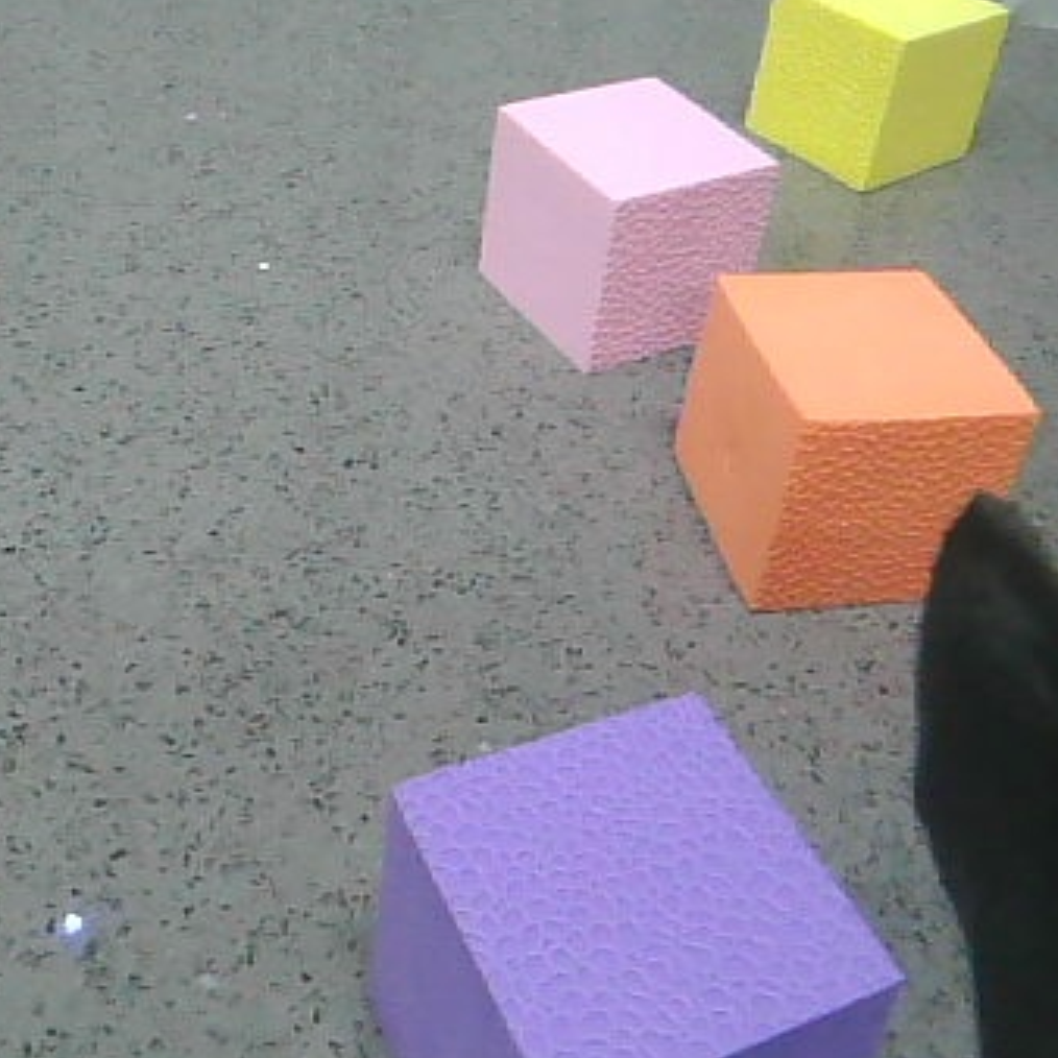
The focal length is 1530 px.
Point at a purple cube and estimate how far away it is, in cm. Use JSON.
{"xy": [633, 984], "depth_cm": 22.5}
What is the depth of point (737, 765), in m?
0.261
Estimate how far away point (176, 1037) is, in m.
0.273
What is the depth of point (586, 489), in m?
0.408
